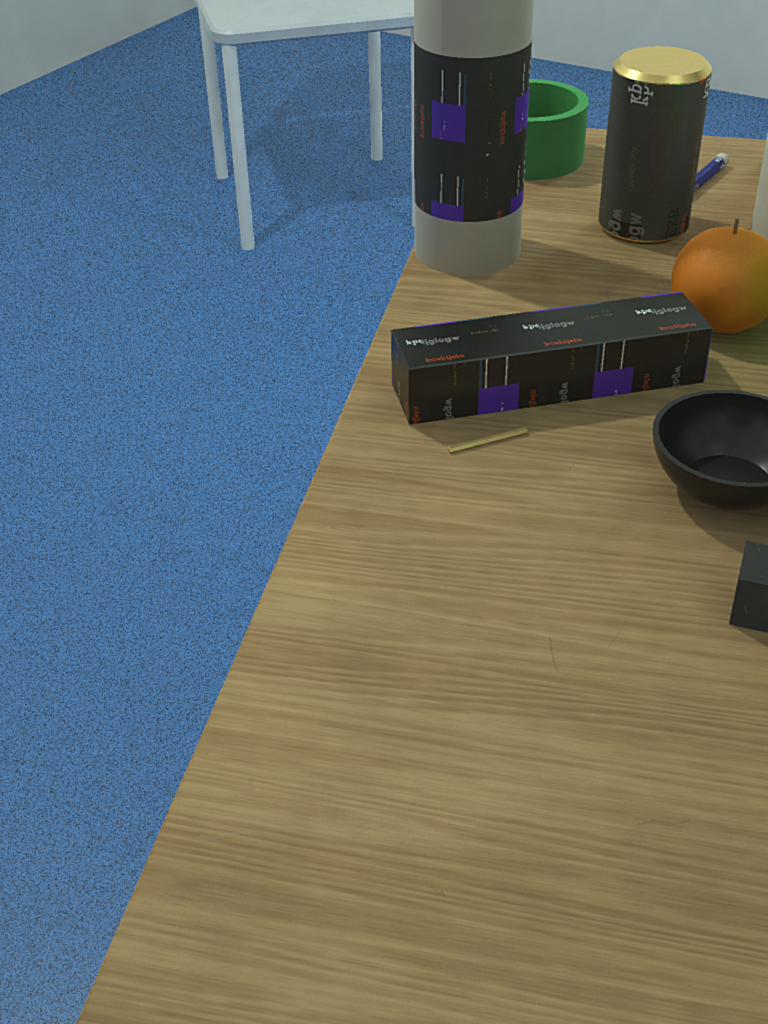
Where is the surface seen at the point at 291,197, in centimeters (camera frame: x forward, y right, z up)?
(285.6, -21.3, 72.6)

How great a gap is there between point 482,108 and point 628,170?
13.1cm

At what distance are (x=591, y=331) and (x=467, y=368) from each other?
0.262ft

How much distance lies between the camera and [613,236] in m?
0.90

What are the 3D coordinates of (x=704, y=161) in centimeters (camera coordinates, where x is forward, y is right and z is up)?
(100.5, 26.0, 28.4)

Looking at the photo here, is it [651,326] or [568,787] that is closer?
[568,787]

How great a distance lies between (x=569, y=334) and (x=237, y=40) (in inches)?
73.98

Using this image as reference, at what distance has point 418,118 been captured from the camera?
816 mm

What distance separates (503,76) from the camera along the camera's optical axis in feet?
2.56

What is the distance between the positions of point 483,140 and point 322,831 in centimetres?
48.5

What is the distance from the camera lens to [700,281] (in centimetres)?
76.0

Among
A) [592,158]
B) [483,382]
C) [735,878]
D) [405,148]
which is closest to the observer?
[735,878]

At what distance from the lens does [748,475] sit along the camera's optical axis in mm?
671

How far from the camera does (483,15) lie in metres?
0.75

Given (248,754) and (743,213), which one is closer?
(248,754)

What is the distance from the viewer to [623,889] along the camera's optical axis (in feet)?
1.56

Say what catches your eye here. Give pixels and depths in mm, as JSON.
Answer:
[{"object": "bowl", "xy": [716, 447], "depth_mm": 687}, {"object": "can", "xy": [653, 143], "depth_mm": 842}]

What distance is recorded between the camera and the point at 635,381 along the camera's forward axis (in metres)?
0.74
